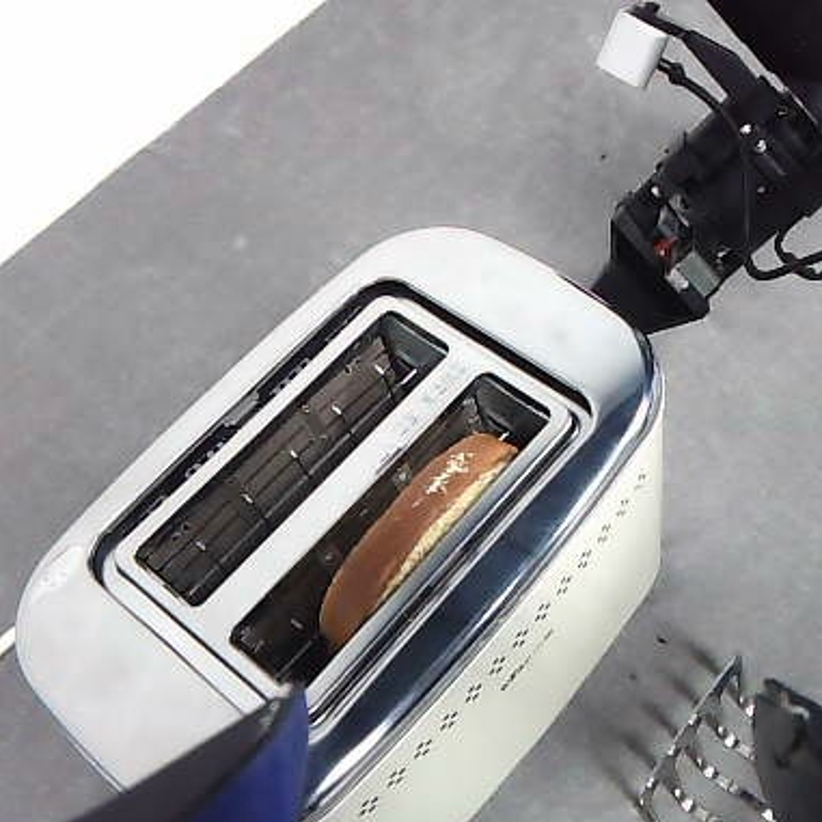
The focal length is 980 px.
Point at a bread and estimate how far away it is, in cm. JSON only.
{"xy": [419, 521], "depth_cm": 35.9}
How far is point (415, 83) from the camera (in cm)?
72.2
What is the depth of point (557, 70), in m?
0.710
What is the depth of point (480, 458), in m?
0.372
